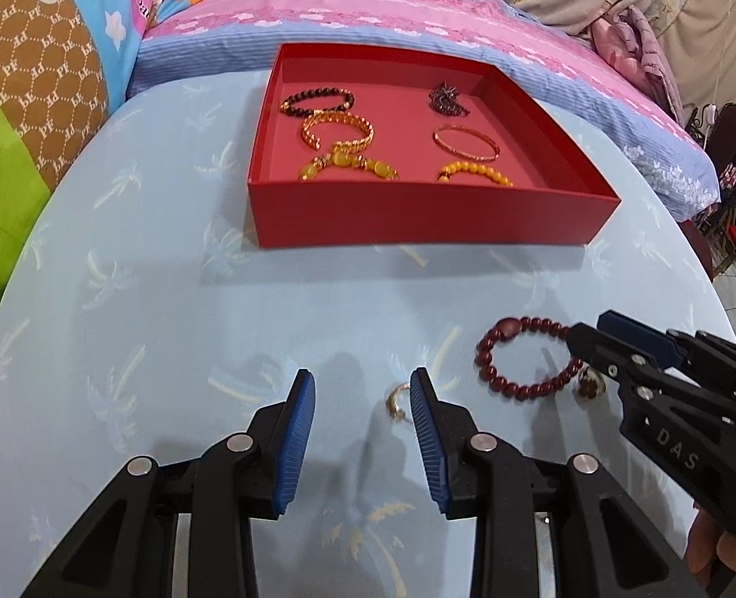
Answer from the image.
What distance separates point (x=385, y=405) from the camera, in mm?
154 mm or so.

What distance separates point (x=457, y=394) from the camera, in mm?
161 mm or so.

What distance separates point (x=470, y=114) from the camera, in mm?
315 mm or so.

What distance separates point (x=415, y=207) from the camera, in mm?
176 mm or so.

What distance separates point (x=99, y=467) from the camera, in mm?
113 mm or so.

